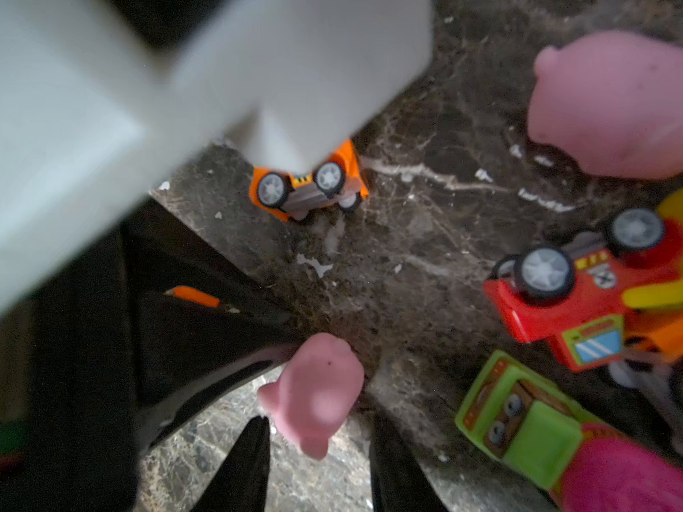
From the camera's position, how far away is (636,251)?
8.0cm

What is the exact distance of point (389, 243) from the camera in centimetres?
12.5

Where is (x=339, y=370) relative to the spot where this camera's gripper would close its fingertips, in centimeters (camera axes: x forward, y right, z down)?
(1.2, 0.7, -1.3)

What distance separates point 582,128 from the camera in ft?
0.30

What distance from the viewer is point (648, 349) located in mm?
86

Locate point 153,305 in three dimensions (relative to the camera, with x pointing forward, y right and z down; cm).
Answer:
(6.1, -4.3, 1.1)

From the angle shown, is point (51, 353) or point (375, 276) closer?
point (51, 353)

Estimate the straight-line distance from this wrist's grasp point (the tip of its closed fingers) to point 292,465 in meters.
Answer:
0.06

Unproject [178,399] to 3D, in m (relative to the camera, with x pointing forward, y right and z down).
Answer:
(0.059, -0.036, 0.029)

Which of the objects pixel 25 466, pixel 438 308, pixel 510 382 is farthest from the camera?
pixel 438 308

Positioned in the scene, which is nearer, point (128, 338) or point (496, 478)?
point (128, 338)

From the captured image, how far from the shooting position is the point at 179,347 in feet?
0.20

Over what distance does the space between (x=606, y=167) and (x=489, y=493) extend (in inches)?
4.33

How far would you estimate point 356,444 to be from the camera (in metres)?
0.12

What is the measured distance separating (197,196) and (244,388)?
0.332 feet

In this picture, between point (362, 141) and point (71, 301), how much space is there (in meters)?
0.12

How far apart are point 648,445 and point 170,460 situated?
207 mm

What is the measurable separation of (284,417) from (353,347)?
3.9 centimetres

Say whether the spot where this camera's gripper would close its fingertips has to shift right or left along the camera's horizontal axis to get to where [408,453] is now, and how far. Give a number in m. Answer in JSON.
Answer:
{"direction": "right", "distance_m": 0.025}

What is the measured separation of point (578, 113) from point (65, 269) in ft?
0.45

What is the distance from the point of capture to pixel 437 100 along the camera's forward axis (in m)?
0.12

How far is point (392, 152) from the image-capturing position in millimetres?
127

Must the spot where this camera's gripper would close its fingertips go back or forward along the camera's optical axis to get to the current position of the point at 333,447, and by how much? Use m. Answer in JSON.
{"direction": "forward", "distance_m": 0.032}

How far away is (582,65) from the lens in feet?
0.29

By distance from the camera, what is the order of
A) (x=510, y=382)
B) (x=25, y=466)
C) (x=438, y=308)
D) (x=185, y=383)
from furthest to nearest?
(x=438, y=308)
(x=510, y=382)
(x=185, y=383)
(x=25, y=466)

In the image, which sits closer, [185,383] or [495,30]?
[185,383]

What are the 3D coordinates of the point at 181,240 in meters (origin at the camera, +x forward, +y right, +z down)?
(0.084, -0.049, -0.004)
